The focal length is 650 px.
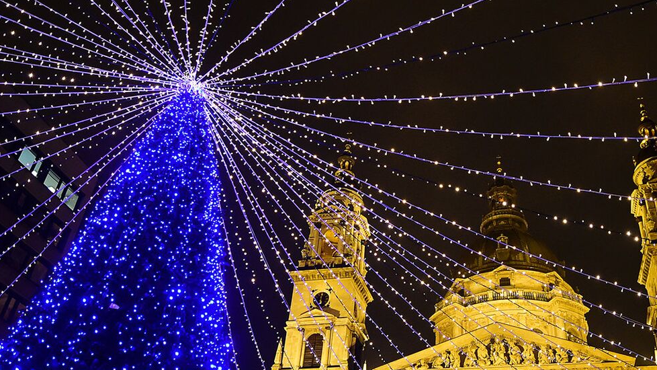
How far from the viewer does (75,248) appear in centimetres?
901

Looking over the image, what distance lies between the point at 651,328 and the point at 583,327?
17.3 meters

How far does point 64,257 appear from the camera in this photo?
9.19 m

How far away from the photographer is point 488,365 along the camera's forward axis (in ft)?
96.8

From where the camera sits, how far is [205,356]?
838 centimetres

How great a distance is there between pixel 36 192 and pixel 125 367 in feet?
97.2

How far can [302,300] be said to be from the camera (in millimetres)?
33901

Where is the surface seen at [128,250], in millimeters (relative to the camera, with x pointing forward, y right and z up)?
(8773, -2557, -869)

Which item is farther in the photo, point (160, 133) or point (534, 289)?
point (534, 289)

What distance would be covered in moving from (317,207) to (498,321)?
40.0 ft

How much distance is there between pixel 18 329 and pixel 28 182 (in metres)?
28.4

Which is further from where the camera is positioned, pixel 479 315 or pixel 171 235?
pixel 479 315

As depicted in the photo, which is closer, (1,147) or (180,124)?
(180,124)

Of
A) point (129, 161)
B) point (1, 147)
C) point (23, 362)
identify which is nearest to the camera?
point (23, 362)

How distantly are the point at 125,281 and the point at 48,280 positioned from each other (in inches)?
50.1

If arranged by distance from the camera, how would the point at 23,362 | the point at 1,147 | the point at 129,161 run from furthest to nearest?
the point at 1,147 → the point at 129,161 → the point at 23,362

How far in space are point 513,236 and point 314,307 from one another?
1658cm

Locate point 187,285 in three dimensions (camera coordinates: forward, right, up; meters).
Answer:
(8.75, -1.82, -1.33)

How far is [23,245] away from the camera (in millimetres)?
34086

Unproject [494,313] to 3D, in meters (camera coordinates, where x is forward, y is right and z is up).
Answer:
(34.80, 9.27, -7.14)

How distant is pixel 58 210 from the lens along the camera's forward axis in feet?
119

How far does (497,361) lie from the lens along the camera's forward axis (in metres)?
29.5

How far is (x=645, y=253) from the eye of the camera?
32.9 meters
